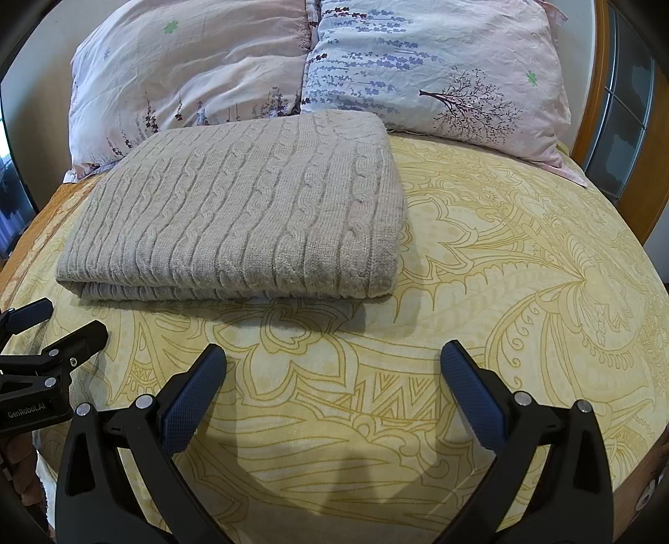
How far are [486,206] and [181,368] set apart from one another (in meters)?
0.244

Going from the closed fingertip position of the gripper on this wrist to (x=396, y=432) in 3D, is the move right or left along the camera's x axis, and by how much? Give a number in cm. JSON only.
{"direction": "right", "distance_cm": 2.3}

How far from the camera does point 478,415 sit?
0.068 m

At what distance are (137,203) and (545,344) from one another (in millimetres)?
258

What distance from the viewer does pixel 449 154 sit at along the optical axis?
10.10 inches

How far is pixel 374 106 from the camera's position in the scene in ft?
0.869

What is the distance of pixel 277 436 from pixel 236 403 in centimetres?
2.2

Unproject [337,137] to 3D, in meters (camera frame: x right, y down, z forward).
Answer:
(0.002, -0.093, 0.160)

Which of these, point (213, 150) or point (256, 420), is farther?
point (213, 150)

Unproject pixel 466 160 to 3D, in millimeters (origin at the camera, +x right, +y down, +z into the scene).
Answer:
(152, -129, 250)

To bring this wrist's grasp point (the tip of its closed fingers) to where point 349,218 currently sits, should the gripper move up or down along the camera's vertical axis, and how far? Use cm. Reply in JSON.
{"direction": "up", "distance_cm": 6.0}

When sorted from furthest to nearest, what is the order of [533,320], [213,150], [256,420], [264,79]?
[264,79], [213,150], [533,320], [256,420]

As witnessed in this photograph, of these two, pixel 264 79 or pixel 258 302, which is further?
pixel 264 79

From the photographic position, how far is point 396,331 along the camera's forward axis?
0.116 metres

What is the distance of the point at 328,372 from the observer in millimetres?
103

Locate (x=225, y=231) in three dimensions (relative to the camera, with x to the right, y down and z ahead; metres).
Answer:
(-0.051, -0.019, 0.113)

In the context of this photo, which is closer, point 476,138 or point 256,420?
point 256,420

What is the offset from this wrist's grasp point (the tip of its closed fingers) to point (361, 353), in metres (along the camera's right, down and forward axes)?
(0.011, -0.001, -0.020)

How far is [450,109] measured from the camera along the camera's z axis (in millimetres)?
247

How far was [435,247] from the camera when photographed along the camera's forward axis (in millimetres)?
153

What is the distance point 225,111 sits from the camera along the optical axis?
0.280 metres

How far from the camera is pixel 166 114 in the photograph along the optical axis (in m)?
0.272

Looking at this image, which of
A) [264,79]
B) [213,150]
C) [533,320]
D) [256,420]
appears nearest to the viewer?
[256,420]

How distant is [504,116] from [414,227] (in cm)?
24.9

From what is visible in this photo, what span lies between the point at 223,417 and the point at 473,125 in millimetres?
375

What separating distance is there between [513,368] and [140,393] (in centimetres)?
18.3

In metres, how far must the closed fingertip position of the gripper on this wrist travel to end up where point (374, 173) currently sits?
0.092
